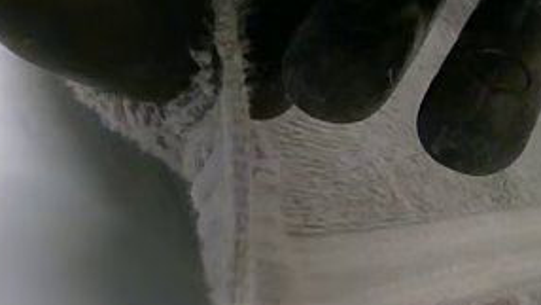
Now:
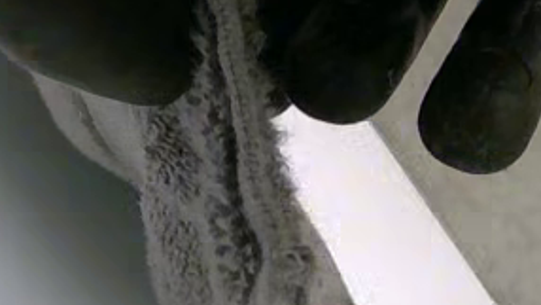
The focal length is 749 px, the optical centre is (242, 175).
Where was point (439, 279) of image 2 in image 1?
out of view
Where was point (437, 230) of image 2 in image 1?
out of view
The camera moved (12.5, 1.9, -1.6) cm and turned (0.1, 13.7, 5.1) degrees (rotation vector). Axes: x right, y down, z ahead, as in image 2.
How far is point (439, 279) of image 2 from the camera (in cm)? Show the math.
Match in image 1: out of view, so can't triangulate
Depth by eye: about 58.2 cm
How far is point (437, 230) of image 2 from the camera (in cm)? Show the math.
Match in image 1: out of view, so can't triangulate
Depth by eye: about 63.7 cm
